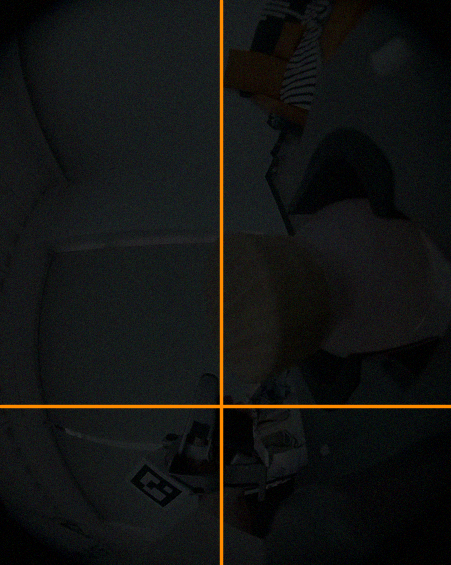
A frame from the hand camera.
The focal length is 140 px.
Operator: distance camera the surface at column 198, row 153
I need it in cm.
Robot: 121.5
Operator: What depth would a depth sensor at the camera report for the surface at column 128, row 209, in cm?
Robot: 98.8
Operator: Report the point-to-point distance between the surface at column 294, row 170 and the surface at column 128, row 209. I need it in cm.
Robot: 167.4
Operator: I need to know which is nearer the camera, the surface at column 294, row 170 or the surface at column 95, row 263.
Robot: surface at column 95, row 263
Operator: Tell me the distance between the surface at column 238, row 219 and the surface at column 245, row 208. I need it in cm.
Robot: 17.2
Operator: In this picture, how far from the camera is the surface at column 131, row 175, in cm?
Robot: 112.0
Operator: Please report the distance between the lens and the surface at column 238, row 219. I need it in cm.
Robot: 117.1
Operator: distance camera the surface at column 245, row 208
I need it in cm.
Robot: 123.3
